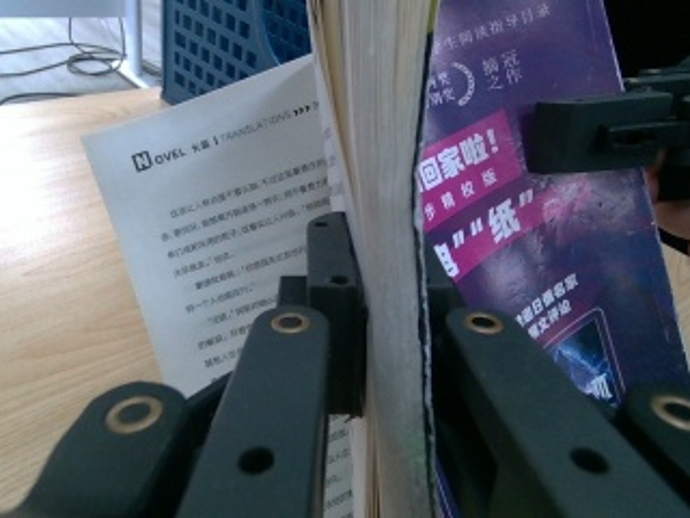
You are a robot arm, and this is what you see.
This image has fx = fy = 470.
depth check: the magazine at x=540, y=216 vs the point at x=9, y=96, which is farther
the point at x=9, y=96
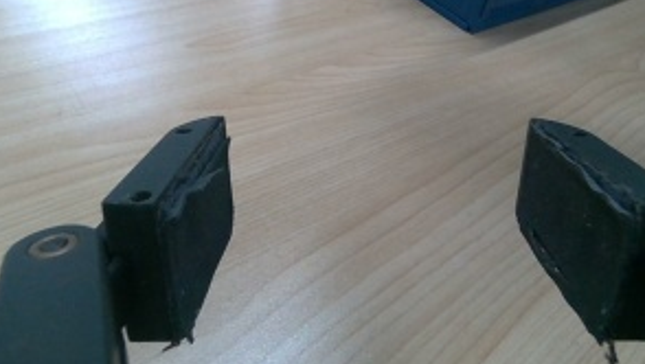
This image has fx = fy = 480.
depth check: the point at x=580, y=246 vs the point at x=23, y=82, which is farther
the point at x=23, y=82
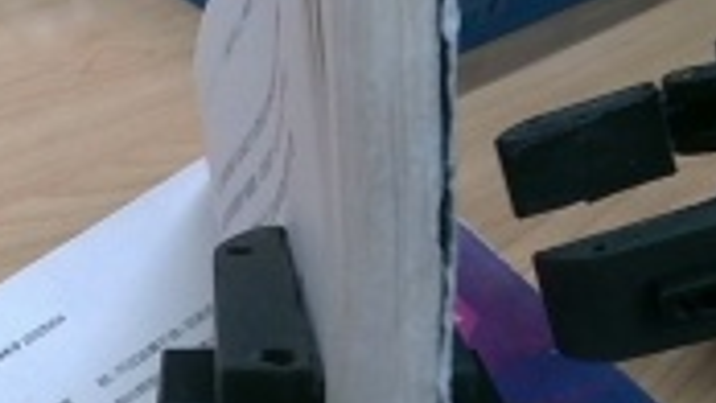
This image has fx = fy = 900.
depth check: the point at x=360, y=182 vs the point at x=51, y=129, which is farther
the point at x=51, y=129
